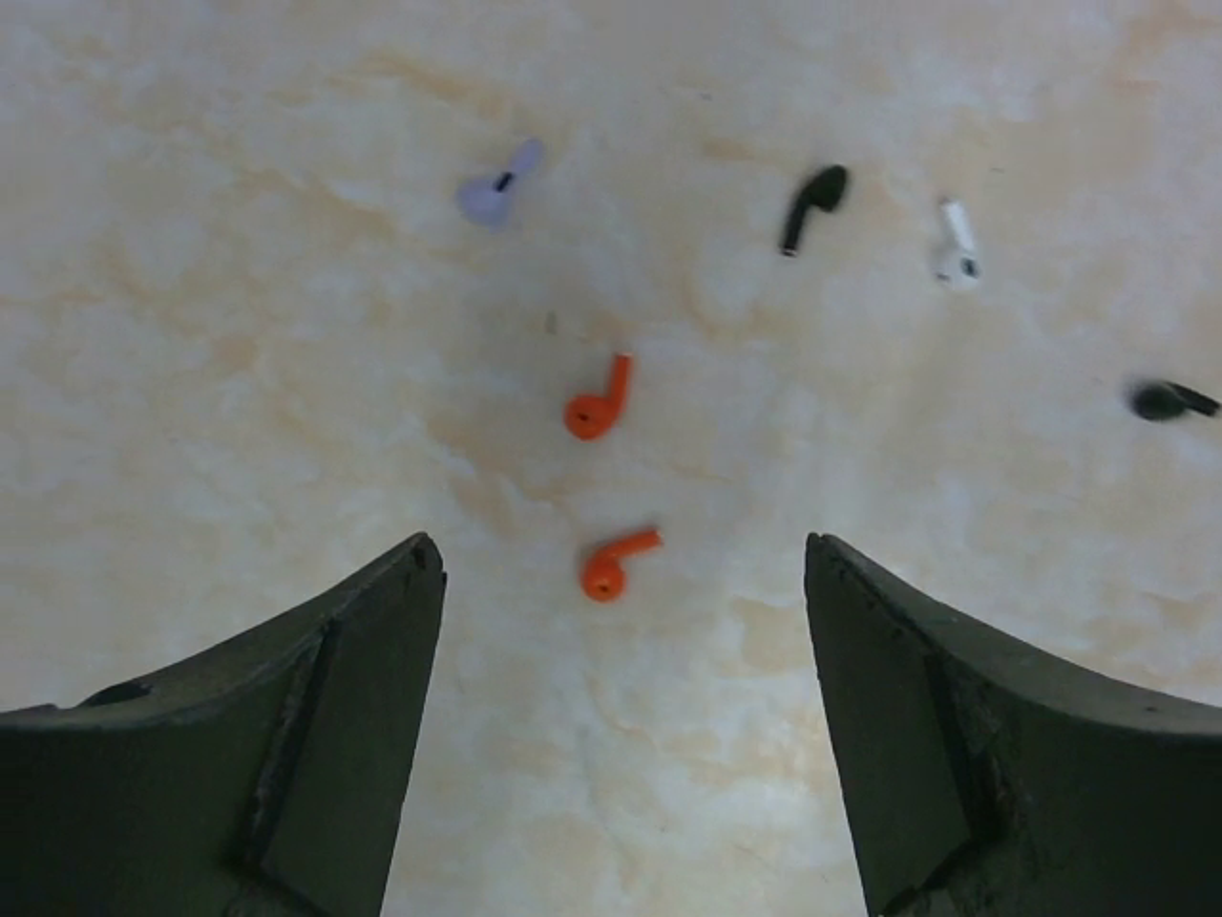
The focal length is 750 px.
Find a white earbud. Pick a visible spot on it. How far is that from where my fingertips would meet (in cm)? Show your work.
Where the fingertips would meet: pixel (625, 556), depth ≈ 14.9 cm
White earbud: pixel (957, 268), depth ≈ 25.3 cm
Forward = object depth − fingertip depth = 25.3 − 14.9 = 10.4 cm
Right of the fingertips ≈ 11.4 cm
Down from the fingertips ≈ -8.4 cm
Straight-line distance = √(forward² + right² + down²) = √(10.4² + 11.4² + (-8.4)²) = 17.6 cm
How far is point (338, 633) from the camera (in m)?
0.095
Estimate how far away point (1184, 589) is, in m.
0.266
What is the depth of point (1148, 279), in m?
0.258
